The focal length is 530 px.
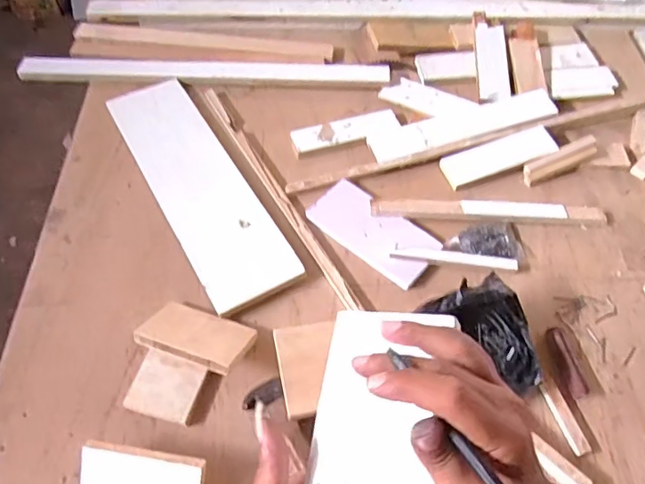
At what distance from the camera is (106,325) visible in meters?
0.778

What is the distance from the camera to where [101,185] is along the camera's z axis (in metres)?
0.912

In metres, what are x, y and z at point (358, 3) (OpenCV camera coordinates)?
(0.081, -0.528, 1.166)

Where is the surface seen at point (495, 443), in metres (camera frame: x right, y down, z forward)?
(0.092, 0.107, 0.280)

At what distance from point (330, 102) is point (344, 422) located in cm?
77.8

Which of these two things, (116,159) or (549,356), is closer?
(549,356)

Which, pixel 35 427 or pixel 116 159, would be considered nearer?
pixel 35 427

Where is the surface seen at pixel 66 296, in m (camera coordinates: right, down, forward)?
(-0.381, 0.081, 0.792)

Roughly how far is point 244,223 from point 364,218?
0.198 metres

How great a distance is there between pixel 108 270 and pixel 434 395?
0.669 meters

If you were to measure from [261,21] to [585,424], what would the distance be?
0.960 m

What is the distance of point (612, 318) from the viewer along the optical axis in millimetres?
795

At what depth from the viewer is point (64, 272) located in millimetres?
816

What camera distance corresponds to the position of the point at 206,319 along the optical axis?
0.762 meters

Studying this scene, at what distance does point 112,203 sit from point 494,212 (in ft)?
2.103

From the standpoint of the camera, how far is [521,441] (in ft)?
0.952

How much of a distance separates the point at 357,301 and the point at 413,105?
1.400 feet

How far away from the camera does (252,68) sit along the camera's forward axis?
107.7 centimetres

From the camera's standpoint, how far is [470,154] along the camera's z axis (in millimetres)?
955

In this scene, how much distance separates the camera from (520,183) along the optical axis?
0.937 metres

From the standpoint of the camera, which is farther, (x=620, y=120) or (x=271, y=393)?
(x=620, y=120)

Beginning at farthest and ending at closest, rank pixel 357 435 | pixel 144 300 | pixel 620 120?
1. pixel 620 120
2. pixel 144 300
3. pixel 357 435

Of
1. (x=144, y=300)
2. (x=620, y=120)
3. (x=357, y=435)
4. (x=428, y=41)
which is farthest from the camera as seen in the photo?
(x=428, y=41)
